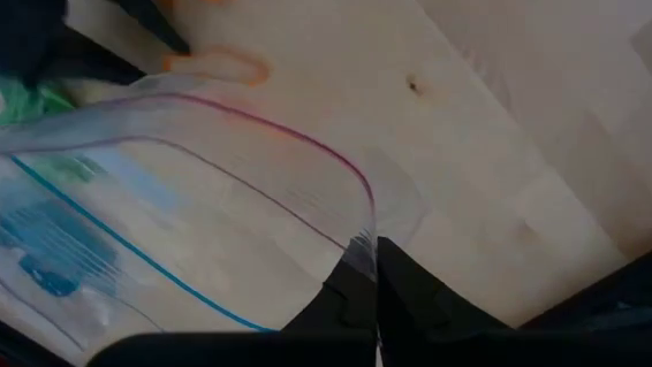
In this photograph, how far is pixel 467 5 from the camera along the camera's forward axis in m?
0.244

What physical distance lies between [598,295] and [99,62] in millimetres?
429

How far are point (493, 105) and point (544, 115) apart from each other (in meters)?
0.039

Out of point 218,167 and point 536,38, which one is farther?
point 218,167

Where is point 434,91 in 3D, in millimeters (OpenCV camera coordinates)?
(80, -67, 269)

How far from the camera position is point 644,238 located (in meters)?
0.296

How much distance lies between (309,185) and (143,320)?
0.790 feet

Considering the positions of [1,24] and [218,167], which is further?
[218,167]

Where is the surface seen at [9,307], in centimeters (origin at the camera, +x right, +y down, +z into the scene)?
(-33.4, 13.2, 40.5)

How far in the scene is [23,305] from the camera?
40.2cm

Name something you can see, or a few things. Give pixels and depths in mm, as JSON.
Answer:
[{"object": "zip strip", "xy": [371, 196], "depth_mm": 308}]

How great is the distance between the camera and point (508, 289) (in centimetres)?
33.0

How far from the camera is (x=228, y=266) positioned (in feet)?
1.159

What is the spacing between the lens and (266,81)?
280mm

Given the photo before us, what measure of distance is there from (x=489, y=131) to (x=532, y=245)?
112mm

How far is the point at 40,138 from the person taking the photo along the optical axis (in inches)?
12.57

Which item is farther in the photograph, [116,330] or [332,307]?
[116,330]

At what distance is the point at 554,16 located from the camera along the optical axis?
24.1 cm
